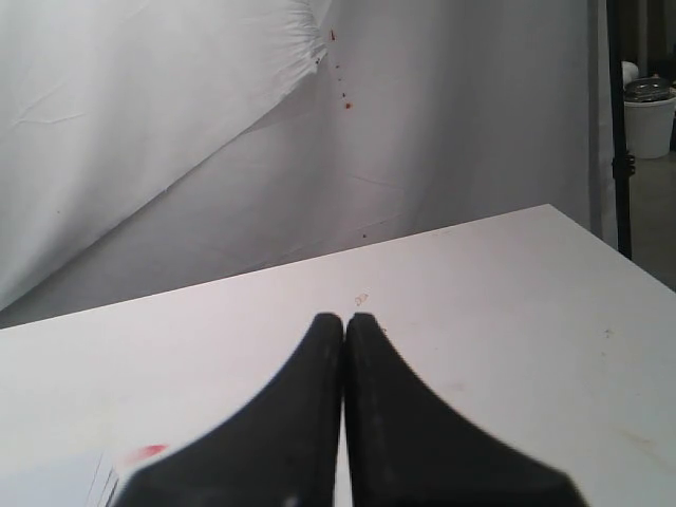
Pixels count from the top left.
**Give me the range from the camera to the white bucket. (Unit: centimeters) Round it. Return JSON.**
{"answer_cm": 239}

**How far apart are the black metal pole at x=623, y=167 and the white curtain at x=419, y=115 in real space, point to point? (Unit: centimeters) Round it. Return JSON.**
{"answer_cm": 37}

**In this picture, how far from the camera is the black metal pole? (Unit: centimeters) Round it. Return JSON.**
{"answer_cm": 94}

